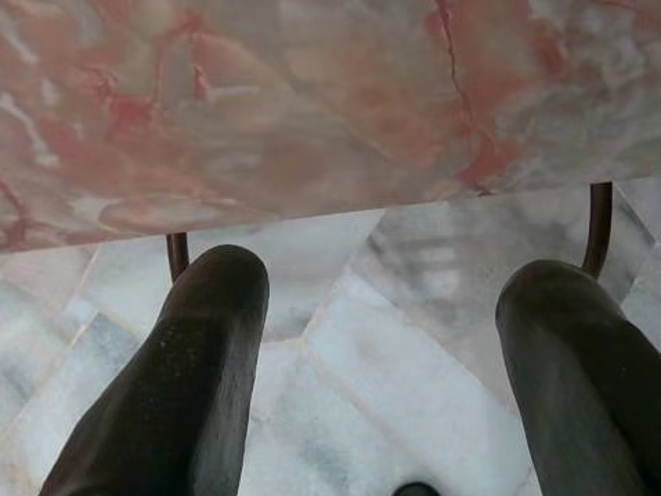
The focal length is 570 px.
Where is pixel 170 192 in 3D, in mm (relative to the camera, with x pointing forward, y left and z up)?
(427, 121, 41)

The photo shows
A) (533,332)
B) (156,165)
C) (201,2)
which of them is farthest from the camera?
(156,165)

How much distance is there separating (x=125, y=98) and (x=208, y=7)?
85 mm

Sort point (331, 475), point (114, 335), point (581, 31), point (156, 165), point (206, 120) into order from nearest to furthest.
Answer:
point (581, 31), point (206, 120), point (156, 165), point (331, 475), point (114, 335)

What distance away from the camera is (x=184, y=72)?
1.017 ft

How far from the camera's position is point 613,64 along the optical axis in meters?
0.337

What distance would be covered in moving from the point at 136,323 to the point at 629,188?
666 millimetres

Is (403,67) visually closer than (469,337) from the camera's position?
Yes

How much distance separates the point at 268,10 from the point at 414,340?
483 millimetres

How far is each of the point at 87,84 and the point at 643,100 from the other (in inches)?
13.78

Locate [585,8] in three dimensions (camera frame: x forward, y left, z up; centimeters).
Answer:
(29.5, -13.5, 12.6)

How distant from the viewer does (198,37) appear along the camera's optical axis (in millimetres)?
288

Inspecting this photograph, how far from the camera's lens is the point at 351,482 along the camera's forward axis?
24.98 inches

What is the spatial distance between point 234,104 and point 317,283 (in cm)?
40.0

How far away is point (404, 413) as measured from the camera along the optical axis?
0.654 metres

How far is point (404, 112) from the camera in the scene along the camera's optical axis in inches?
14.29

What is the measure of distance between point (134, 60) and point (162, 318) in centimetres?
25.8

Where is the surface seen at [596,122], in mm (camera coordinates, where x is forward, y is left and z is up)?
(392, -188, 89)

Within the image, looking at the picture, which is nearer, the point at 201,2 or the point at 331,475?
the point at 201,2

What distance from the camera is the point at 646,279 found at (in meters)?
0.684

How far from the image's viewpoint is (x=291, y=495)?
25.03 inches

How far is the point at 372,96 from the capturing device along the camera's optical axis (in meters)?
0.345
